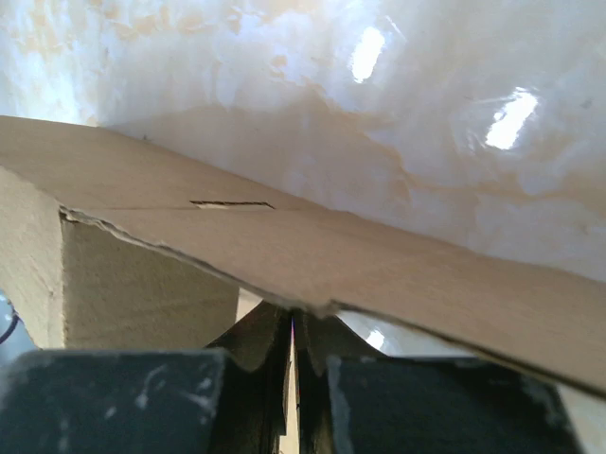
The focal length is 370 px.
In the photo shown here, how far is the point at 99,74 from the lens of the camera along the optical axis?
0.216 m

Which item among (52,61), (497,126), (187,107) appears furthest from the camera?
(52,61)

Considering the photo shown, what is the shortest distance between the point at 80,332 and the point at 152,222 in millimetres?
33

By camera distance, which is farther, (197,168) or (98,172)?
(197,168)

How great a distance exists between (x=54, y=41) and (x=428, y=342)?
287 mm

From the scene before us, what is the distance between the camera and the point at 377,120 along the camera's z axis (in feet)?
0.387

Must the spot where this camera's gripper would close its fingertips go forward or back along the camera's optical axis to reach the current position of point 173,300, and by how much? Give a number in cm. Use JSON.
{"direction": "back", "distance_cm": 4.7}

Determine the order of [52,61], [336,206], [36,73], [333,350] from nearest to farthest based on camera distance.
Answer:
[333,350] → [336,206] → [52,61] → [36,73]

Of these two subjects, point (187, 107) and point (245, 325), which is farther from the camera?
point (187, 107)

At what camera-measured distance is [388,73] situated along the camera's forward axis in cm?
11.2

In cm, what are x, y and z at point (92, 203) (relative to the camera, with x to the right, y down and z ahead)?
(-4.2, -0.5, 7.3)

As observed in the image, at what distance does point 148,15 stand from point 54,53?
117 millimetres

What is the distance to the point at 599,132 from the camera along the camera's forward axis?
0.085 metres

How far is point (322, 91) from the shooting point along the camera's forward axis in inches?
5.02

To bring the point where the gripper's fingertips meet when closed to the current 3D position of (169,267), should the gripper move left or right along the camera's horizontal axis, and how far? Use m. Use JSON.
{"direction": "left", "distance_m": 0.031}

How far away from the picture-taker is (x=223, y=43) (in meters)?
0.150

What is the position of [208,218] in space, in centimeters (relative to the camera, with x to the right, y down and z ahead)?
(-2.1, -0.3, 8.4)

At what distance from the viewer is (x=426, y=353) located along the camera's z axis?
128 millimetres

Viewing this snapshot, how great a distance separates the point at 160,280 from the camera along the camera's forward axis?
0.096 m

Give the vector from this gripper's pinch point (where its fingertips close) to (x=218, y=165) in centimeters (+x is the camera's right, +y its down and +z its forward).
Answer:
(-3.5, -5.0, 2.2)

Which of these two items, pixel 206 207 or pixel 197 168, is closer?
pixel 206 207

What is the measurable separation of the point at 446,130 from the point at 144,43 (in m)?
0.156

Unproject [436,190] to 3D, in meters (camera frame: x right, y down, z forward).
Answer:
(0.040, -0.012, 0.112)

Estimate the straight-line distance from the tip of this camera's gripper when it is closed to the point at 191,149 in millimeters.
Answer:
84

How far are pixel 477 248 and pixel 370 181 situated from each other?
0.039 metres

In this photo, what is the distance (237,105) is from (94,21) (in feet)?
0.404

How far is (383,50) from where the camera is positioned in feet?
0.364
